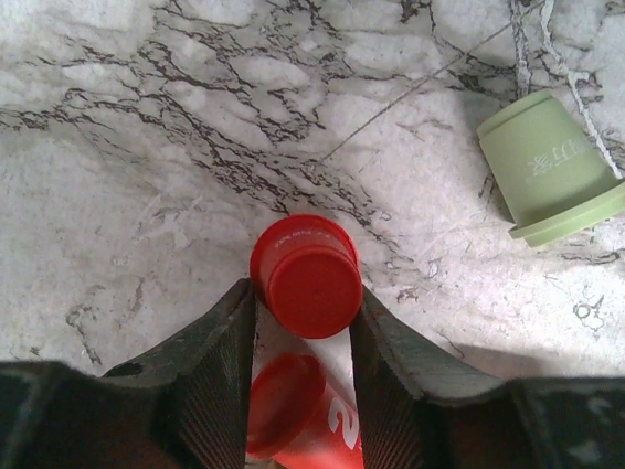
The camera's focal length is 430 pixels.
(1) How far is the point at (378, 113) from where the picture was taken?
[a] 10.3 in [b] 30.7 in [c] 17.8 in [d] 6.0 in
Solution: d
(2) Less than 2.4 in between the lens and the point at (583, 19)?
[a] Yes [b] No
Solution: b
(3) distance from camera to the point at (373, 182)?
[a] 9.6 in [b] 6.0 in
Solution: b
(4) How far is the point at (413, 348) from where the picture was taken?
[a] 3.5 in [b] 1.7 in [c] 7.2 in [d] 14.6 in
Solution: a
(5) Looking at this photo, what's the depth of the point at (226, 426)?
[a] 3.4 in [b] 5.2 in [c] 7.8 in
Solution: a
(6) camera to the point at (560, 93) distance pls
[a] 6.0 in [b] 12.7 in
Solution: a
